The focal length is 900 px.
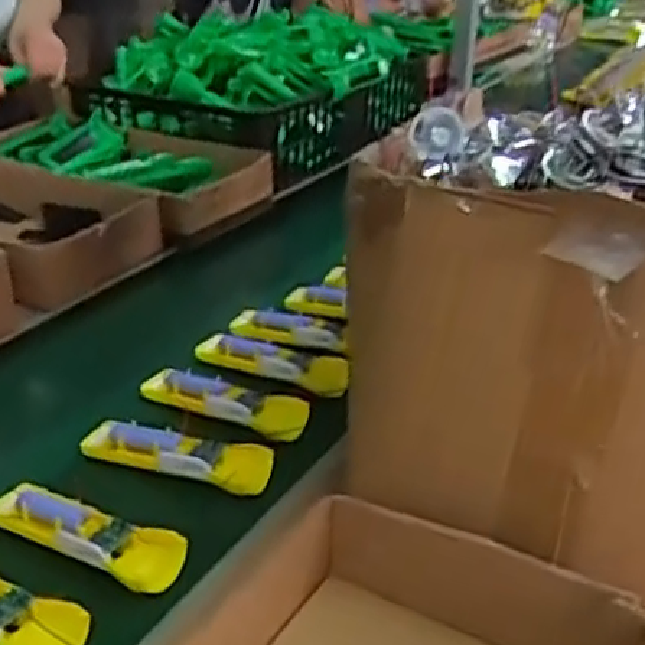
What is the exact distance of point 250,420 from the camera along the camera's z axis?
774 millimetres

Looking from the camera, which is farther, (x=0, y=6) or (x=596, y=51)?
(x=596, y=51)

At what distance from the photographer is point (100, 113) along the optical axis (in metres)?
1.294

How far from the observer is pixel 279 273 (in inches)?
44.29

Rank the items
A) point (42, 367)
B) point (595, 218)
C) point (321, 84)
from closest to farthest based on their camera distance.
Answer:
point (595, 218) < point (42, 367) < point (321, 84)

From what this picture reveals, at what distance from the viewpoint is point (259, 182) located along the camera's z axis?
3.983 ft

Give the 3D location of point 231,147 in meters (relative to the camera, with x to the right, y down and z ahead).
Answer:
(-0.121, -0.233, 1.208)

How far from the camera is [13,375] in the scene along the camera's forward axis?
3.112 ft

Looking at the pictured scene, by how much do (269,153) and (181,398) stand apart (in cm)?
46.6

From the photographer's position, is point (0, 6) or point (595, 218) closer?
point (595, 218)

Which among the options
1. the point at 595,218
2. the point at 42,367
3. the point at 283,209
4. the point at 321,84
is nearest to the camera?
the point at 595,218

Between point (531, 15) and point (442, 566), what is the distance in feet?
3.990

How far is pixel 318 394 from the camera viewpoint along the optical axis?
0.821 m

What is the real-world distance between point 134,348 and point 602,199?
67.5 centimetres

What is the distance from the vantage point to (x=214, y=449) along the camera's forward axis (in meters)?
0.724

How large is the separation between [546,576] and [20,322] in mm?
635

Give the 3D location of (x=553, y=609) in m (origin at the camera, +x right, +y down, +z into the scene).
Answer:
(0.138, 0.172, 0.533)

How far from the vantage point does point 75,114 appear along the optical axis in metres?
1.339

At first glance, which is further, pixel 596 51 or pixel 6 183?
pixel 596 51

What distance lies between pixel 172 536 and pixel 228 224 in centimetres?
54.9

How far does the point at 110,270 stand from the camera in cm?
103.0

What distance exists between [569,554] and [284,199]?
0.708 m

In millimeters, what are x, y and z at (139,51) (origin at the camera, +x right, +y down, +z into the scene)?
(-266, -393, 1318)
